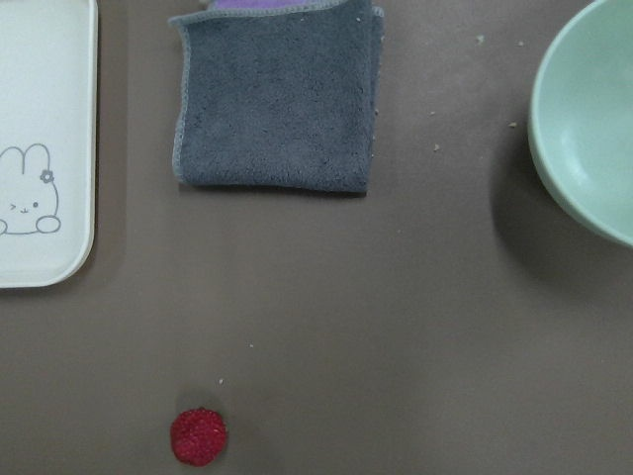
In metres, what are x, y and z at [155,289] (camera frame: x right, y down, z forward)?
(-0.104, 0.034, 0.294)

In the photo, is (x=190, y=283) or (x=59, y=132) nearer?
(x=190, y=283)

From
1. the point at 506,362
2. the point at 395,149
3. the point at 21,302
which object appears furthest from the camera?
the point at 21,302

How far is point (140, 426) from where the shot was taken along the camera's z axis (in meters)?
0.29

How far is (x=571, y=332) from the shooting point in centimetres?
25.6

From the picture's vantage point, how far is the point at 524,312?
0.26m

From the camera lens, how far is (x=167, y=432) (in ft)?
0.93

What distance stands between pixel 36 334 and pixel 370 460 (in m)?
0.23

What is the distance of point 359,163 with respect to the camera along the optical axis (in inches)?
10.61

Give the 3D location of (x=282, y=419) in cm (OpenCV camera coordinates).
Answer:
(-2.1, 11.0, 27.4)

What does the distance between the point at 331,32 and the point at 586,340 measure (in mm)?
235

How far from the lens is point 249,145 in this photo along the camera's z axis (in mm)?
281

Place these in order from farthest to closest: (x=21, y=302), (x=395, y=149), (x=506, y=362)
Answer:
(x=21, y=302), (x=395, y=149), (x=506, y=362)

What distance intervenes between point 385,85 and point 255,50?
0.09m

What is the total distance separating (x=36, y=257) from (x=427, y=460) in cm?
28.0

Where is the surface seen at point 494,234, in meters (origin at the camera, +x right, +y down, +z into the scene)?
(0.103, -0.001, 0.268)

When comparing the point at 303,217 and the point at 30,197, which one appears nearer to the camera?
the point at 303,217

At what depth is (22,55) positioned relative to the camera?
0.33 m

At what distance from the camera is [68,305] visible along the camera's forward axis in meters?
0.30

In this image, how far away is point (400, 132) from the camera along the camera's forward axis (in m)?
0.28

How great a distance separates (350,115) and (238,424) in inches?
7.83

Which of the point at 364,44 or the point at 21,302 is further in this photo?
the point at 21,302

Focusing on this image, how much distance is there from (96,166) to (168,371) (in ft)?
0.48
